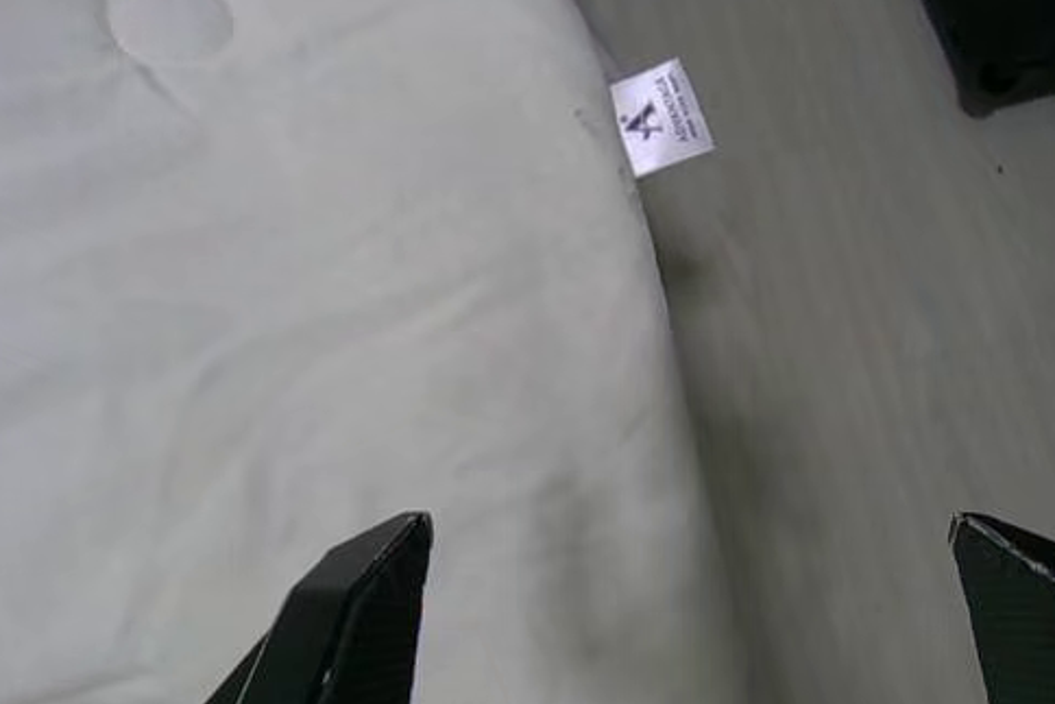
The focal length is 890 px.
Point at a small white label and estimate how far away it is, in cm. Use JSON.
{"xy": [661, 116], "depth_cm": 29.0}
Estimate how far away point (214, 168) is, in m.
0.277
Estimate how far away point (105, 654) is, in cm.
23.4
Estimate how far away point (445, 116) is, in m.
0.286
